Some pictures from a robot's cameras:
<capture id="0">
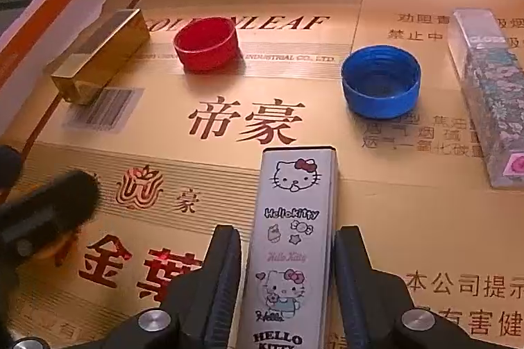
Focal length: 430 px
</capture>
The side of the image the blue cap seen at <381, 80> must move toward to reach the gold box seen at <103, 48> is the left.
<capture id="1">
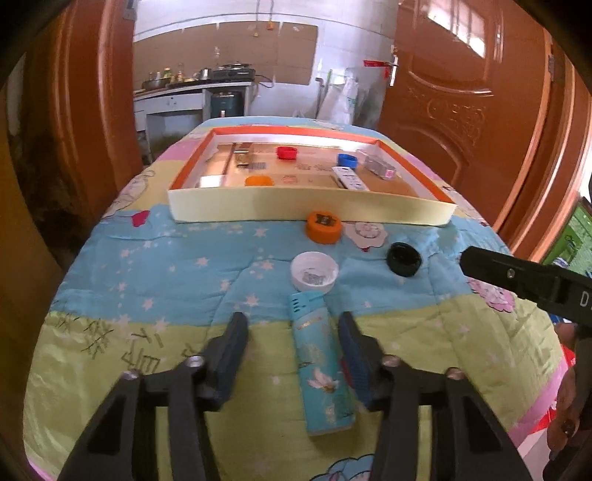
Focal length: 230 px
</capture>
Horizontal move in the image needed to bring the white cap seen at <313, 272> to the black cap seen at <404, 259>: right.
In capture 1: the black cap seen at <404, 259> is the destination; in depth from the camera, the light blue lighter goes farther
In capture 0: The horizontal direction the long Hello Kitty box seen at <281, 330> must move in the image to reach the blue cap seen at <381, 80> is right.
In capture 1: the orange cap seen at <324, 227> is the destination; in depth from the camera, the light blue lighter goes farther
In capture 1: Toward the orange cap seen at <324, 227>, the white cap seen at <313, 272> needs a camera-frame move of 1 cm right, 3 cm up and 3 cm forward.
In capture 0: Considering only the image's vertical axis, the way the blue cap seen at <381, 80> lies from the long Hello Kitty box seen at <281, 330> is up.
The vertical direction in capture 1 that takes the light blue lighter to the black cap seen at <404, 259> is up.
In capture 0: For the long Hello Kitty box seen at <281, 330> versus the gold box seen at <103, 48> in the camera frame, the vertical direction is down.
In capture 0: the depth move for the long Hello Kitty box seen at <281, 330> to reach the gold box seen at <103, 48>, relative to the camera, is farther
